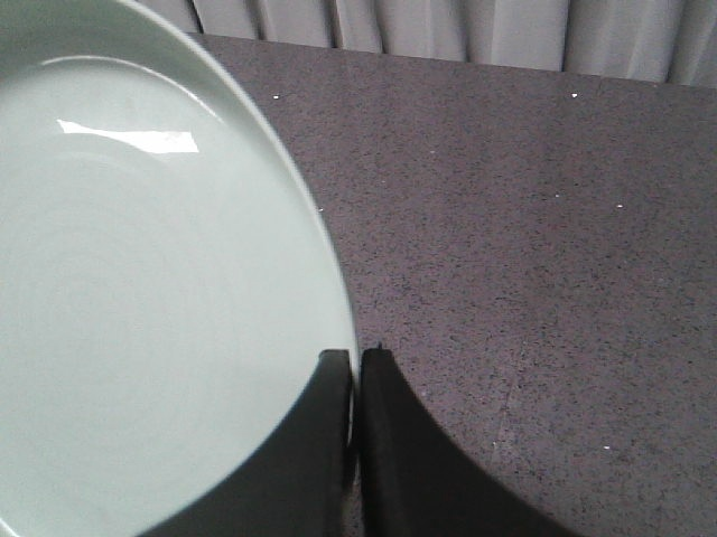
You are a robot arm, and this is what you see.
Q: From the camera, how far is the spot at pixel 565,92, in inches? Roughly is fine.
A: 26 in
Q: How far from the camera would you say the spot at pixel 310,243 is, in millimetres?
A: 130 mm
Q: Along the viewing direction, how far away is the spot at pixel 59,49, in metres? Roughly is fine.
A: 0.15 m
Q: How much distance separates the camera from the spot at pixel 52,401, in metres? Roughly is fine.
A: 0.15 m
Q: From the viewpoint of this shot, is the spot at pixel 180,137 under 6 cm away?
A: no
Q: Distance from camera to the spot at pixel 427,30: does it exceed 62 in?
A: no
